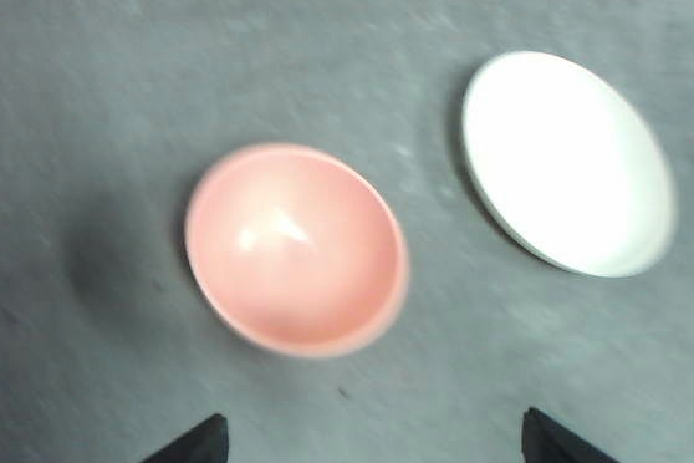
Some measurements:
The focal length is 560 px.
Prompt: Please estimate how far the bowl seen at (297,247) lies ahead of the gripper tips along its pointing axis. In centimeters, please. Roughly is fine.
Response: 24 cm more.

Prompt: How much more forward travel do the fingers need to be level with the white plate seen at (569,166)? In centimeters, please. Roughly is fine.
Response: Something like 38 cm.

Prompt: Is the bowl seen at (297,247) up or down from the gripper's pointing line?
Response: You'd move down.

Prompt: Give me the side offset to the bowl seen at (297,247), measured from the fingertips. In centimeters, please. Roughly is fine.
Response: Something like 5 cm left.

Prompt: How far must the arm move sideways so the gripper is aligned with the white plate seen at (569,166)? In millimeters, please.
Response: I'd say 160 mm right.

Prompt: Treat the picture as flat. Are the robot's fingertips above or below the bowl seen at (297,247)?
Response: The robot's fingertips appear below the bowl seen at (297,247) in the picture.

